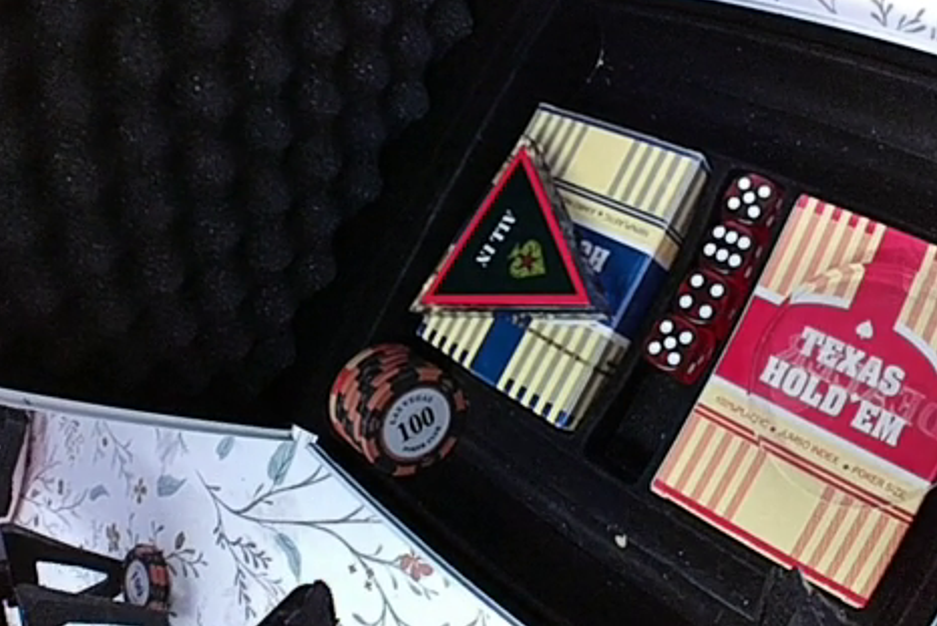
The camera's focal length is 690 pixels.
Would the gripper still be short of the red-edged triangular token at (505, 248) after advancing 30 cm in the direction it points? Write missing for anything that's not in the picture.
nope

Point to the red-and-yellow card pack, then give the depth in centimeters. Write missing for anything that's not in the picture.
(807, 455), 16 cm

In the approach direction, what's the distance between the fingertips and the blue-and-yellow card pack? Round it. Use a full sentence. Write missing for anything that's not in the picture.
In the gripper's forward direction, the gap from the tips to the blue-and-yellow card pack measures 11 cm.

